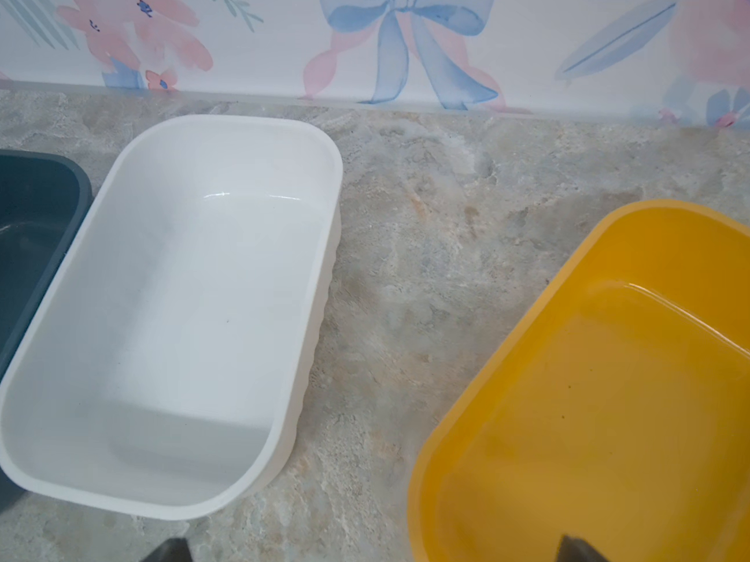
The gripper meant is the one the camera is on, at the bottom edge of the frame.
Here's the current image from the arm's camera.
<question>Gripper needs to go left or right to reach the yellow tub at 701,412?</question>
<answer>Right, no doubt.</answer>
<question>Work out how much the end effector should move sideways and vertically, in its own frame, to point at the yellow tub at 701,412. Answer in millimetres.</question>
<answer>It's 200 millimetres right and 56 millimetres down.</answer>
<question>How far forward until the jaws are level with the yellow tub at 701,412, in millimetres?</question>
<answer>127 millimetres forward.</answer>
